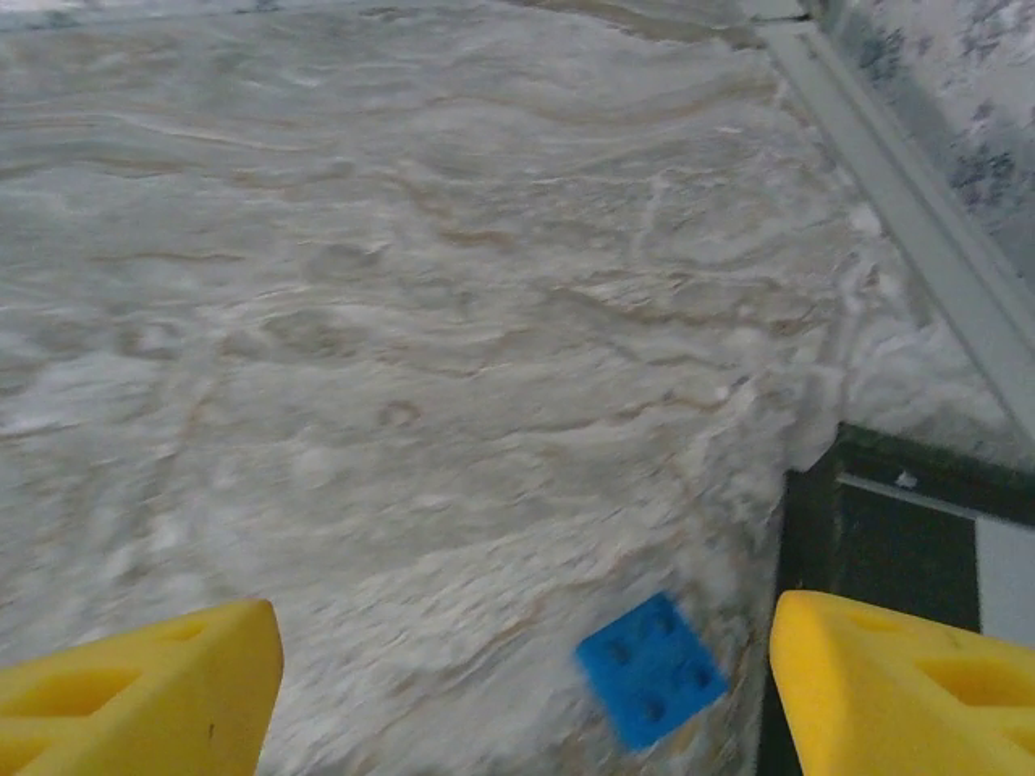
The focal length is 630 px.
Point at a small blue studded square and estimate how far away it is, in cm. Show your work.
Location: (650, 666)
Opposite edges: (601, 703), (700, 640)
Size in pixels = sqrt((700 - 601)**2 + (703 - 640)**2) = 117 px
Real size ~ 3.3 cm
Depth = focal length * real size / size in pixels = 630 * 3.3 / 117 = 17.8 cm
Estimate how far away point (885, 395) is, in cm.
24.9
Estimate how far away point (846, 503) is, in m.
0.181
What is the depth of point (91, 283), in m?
0.258
